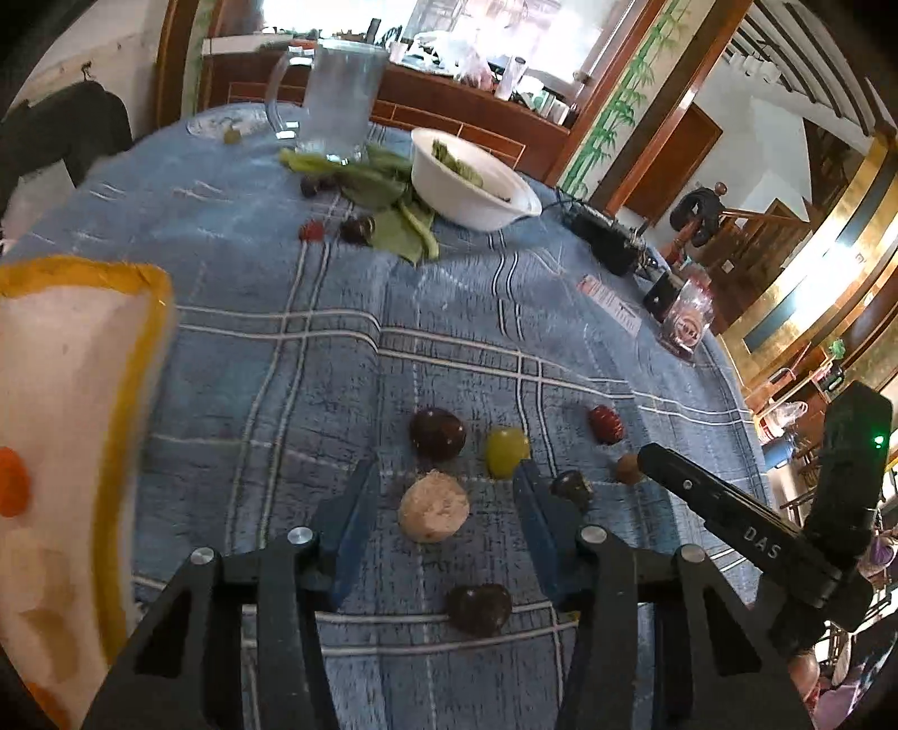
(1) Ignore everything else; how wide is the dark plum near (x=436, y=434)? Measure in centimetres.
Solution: 2.7 centimetres
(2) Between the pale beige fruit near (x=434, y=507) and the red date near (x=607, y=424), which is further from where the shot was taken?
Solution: The red date
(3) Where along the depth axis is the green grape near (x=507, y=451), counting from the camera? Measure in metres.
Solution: 0.170 metres
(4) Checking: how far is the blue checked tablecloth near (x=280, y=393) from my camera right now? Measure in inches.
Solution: 6.0 inches
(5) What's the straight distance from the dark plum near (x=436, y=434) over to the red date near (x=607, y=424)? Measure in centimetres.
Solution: 12.6 centimetres
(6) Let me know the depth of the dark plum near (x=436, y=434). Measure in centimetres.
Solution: 16.0 centimetres
